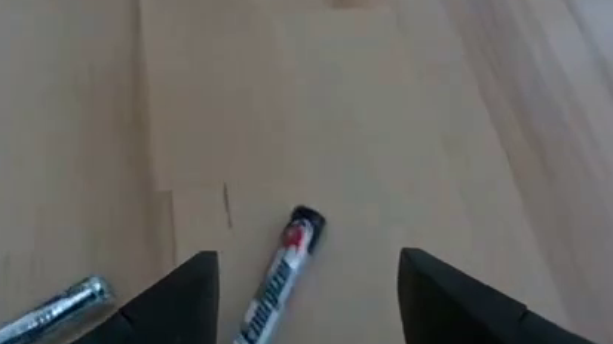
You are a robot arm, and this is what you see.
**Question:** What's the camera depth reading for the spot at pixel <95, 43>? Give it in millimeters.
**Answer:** 158 millimeters

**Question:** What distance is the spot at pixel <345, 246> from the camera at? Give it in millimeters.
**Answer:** 141 millimeters

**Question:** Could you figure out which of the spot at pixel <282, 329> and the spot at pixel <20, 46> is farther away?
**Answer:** the spot at pixel <20, 46>

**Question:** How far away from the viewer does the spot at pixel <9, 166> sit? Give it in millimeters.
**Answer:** 134 millimeters

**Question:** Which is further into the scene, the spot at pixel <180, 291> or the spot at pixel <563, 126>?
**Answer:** the spot at pixel <563, 126>

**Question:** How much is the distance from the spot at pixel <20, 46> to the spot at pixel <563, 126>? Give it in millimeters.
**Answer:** 184 millimeters

